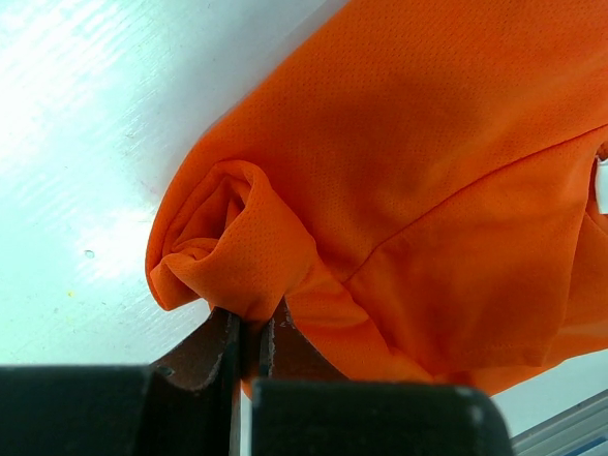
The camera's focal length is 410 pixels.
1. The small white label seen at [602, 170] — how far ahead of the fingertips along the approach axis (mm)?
57 mm
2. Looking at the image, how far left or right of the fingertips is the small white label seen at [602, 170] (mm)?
Right by 146 mm
